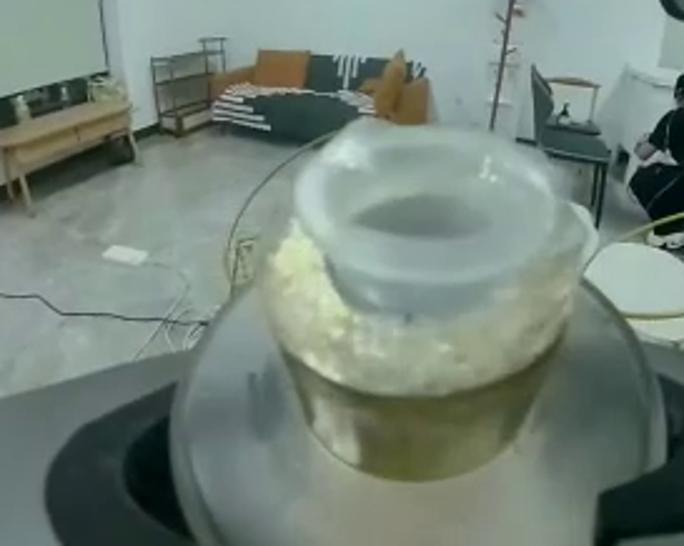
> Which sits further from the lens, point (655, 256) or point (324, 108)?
Point (324, 108).
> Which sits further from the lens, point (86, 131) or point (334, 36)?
Point (334, 36).
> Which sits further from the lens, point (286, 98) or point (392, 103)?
Point (286, 98).
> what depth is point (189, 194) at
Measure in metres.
2.28 m.
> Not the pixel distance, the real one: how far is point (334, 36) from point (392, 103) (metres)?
1.09 m.
